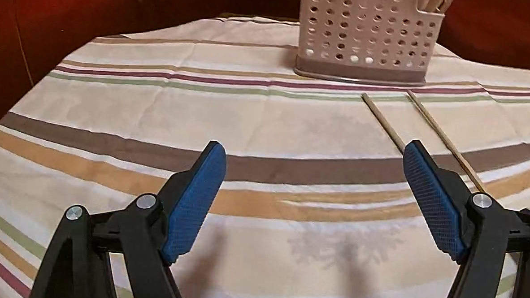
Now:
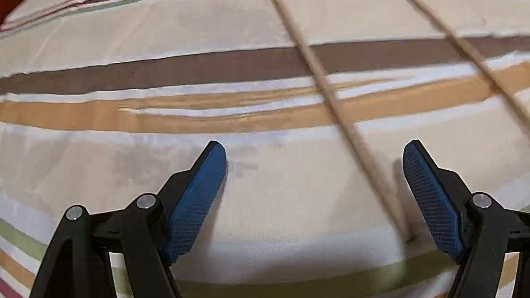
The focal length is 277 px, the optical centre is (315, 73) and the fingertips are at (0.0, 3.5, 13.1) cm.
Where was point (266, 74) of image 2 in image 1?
[393, 178]
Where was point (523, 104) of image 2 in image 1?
out of view
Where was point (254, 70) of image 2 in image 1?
[385, 175]
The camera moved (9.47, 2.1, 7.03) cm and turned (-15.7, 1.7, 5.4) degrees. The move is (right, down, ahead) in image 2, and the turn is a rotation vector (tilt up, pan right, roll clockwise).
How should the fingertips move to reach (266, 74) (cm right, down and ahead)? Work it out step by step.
In image 1: (393, 178)
Lens distortion: too large to triangulate
Depth by eye ≈ 16.7 cm
Right of the camera = (x - centre x) · depth / focal length = (266 - 315) · 16.7 / 277 = -3.0 cm
Down from the camera = (y - centre y) · depth / focal length = (74 - 73) · 16.7 / 277 = 0.1 cm
From the fingertips = (right, down, depth) - fingertips = (-3.0, 0.1, 16.7) - (0.0, 3.5, 13.1) = (-3.0, -3.4, 3.6) cm
Between the fingers? no
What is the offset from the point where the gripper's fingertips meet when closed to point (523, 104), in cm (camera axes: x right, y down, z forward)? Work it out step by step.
In image 1: out of view, so can't triangulate
Depth by eye ≈ 15.3 cm
Right of the camera ≈ 14.5 cm
Down from the camera ≈ 2.2 cm
From the fingertips = (right, down, depth) - fingertips = (14.5, 2.2, 15.3) - (0.0, 3.5, 13.1) = (14.5, -1.3, 2.2) cm
Between the fingers? no
